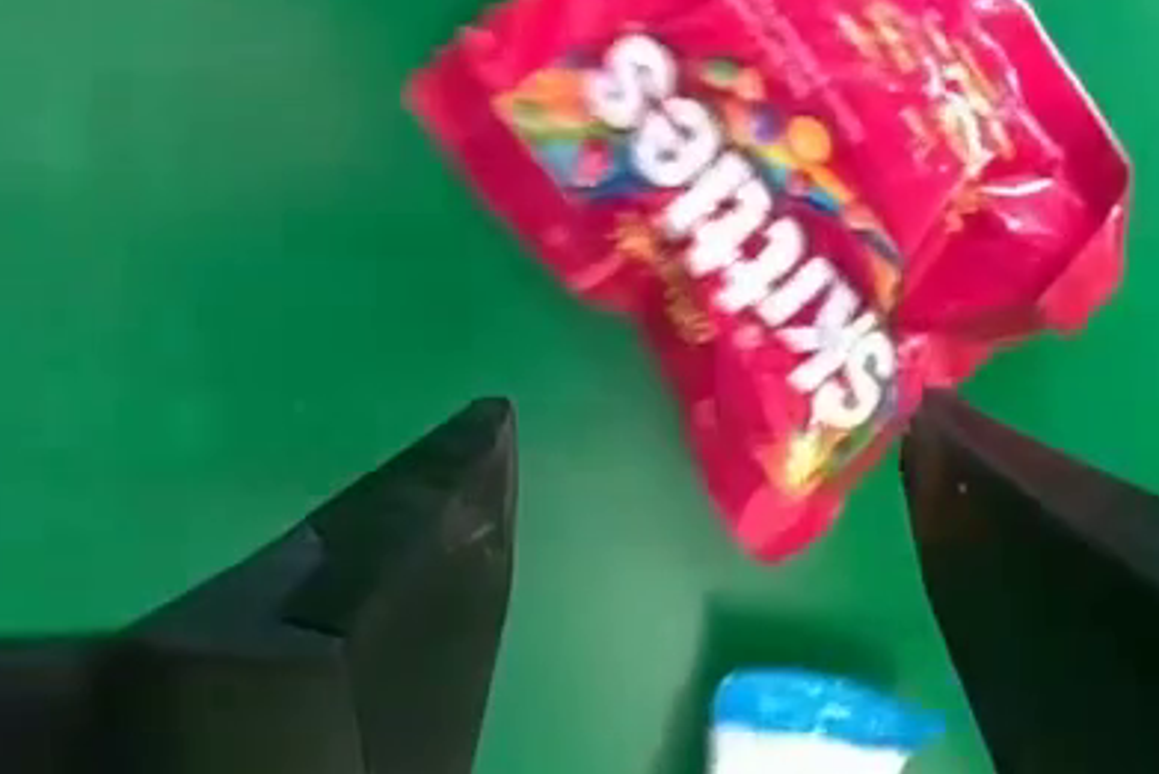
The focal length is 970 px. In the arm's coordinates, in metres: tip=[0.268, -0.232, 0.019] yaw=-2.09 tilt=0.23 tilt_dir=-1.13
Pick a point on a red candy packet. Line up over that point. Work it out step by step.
Red candy packet: at (769, 120)
Going straight down, the gripper lands at: (704, 409)
Offset right in the image: about 0.007 m
Offset up in the image: about 0.035 m
Image right, in the arm's axes = (cos(yaw), sin(yaw)) = (cos(-2.09), sin(-2.09)) = (-0.496, -0.868)
Image up, in the arm's axes = (-sin(yaw), cos(yaw)) = (0.868, -0.496)
Move = offset right * image right + offset up * image up = 0.007 * (-0.496, -0.868) + 0.035 * (0.868, -0.496) = (0.027, -0.023) m
Goal = tip + move = (0.268, -0.232) + (0.027, -0.023) = (0.295, -0.255) m
Distance to move = sqrt(0.027^2 + (-0.023)^2) = 0.035 m
Lined up before the move (within 0.02 m)? 0.035 >= 0.02, so no
